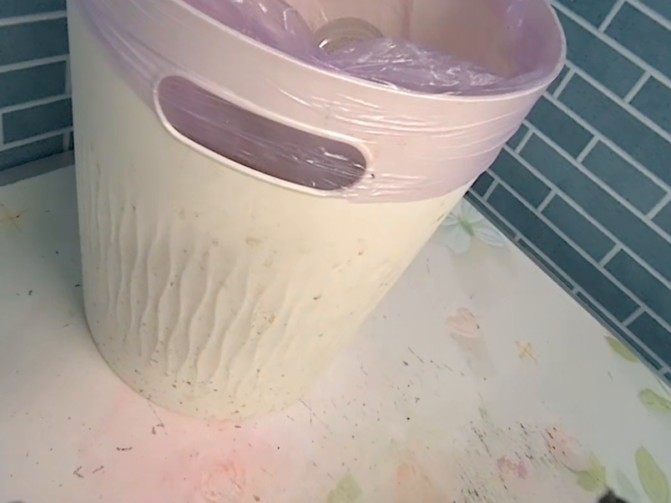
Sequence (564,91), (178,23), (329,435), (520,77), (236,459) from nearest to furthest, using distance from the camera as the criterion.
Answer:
(178,23), (520,77), (236,459), (329,435), (564,91)

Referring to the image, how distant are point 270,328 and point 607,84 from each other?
474 millimetres

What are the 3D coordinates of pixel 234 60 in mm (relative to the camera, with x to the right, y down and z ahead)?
(-37, -64, 194)

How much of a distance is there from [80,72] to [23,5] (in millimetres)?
205

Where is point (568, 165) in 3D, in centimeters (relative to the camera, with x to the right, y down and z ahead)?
(27.2, -9.6, 66.3)

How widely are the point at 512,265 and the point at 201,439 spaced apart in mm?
391

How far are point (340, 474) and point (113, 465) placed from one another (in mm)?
162

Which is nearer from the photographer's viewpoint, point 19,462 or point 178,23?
point 178,23

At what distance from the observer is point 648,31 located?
0.554 meters

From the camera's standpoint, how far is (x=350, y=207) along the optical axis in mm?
248

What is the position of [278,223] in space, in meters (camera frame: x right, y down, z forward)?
(-0.027, -0.012, 0.254)

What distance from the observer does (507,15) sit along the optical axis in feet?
1.047

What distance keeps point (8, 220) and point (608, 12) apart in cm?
60.1

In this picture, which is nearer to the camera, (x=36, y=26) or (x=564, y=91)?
(x=36, y=26)

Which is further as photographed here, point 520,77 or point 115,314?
point 115,314

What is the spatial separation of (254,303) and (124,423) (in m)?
0.167

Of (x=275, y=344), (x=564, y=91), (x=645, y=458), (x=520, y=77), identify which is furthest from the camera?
(x=564, y=91)

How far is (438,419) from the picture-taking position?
1.628 ft

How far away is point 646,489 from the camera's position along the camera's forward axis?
1.749ft

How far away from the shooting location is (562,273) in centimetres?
73.0

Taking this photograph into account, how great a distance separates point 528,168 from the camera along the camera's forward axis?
699 mm

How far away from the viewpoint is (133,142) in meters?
0.247

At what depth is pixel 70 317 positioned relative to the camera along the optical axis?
43.0 cm
